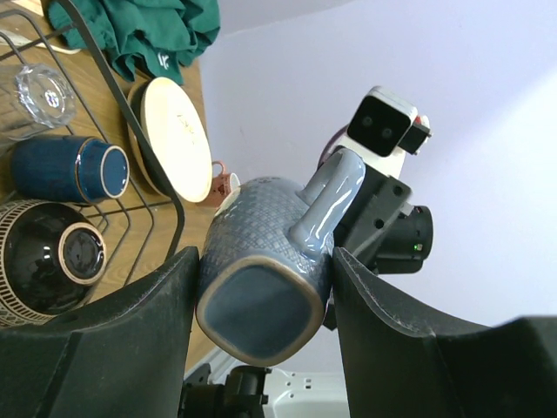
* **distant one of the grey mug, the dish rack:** the dish rack
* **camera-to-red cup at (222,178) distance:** 691 mm
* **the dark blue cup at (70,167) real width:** 59 mm
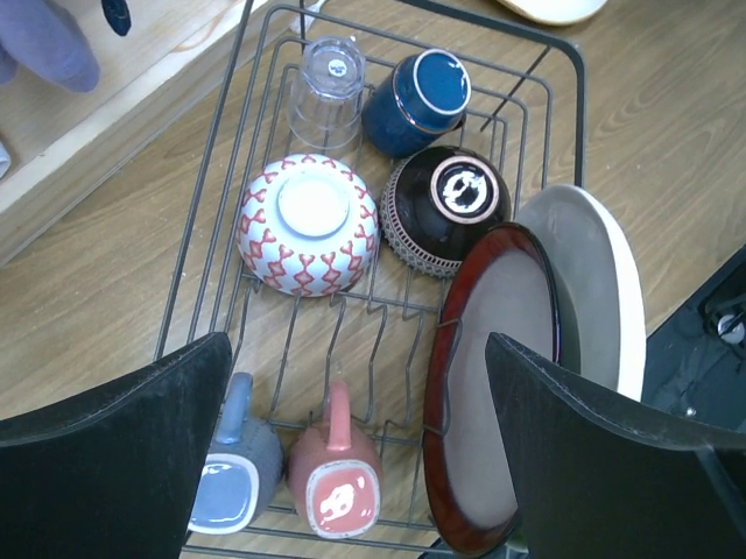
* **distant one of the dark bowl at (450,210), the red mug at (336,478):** the dark bowl
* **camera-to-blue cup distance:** 330 mm
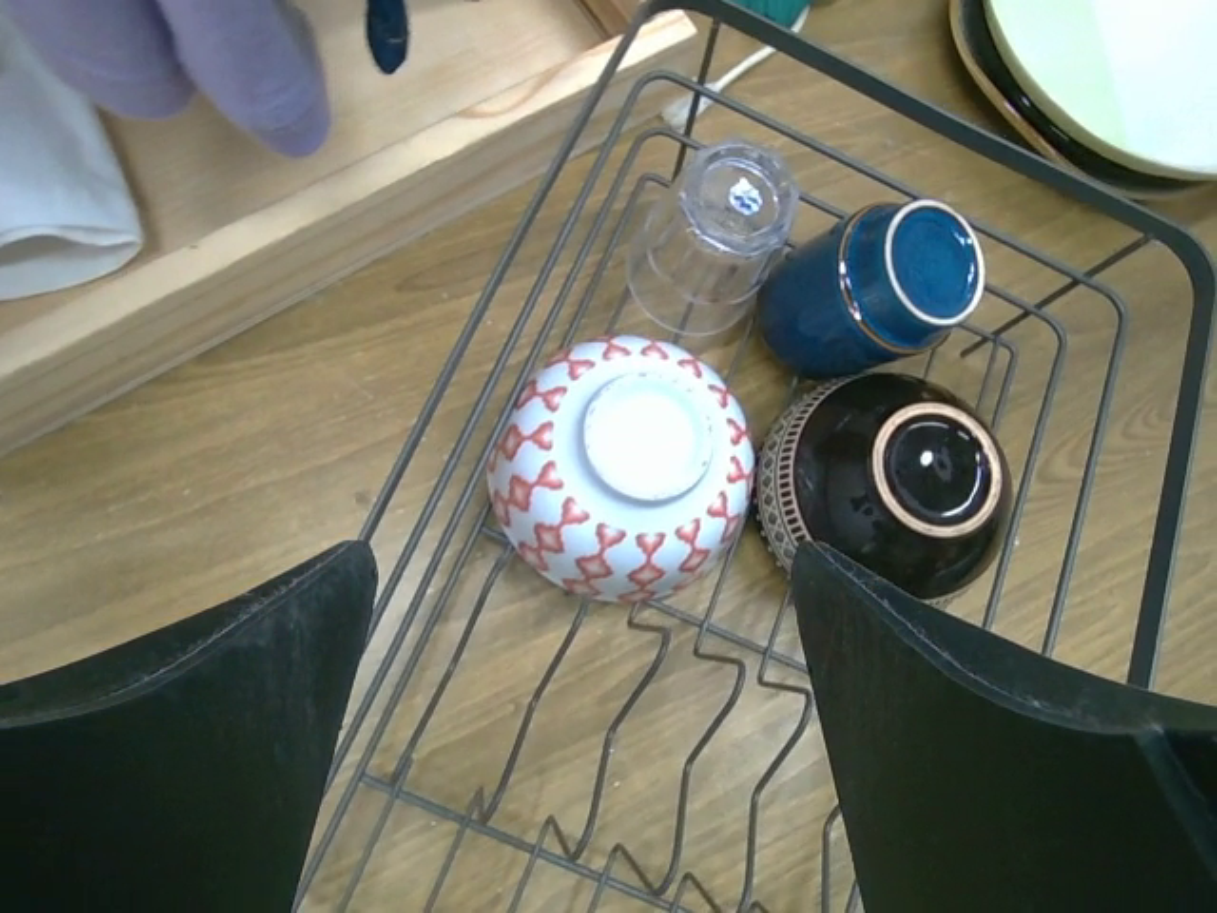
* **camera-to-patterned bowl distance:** 271 mm
